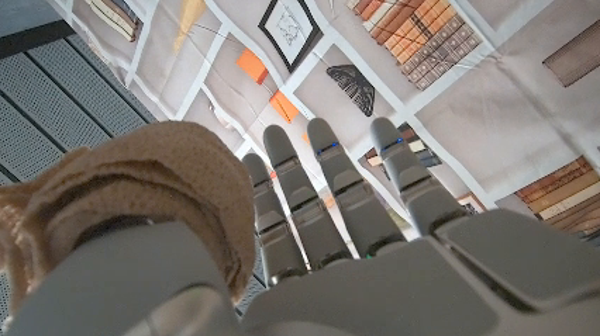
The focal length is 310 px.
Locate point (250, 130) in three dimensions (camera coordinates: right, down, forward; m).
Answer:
(-0.115, -0.078, 0.713)

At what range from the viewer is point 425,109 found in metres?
0.552

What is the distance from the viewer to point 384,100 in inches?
22.54

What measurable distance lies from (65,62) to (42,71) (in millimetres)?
110

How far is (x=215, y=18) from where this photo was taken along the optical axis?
1.986 ft

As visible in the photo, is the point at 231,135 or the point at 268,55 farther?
the point at 231,135

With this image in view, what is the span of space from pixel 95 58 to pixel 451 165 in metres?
1.688

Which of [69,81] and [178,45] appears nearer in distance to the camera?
[178,45]

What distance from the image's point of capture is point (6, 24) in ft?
4.147

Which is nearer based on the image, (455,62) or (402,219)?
(455,62)

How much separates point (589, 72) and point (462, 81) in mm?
153

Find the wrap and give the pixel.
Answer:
(148, 195)

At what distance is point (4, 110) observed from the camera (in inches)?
46.99

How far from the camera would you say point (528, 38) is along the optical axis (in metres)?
0.459

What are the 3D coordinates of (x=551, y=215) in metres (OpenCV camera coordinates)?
(0.430, 0.077, 0.553)

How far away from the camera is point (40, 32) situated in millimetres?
1415

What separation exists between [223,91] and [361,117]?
0.993 ft

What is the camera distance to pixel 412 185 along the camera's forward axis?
0.423 ft
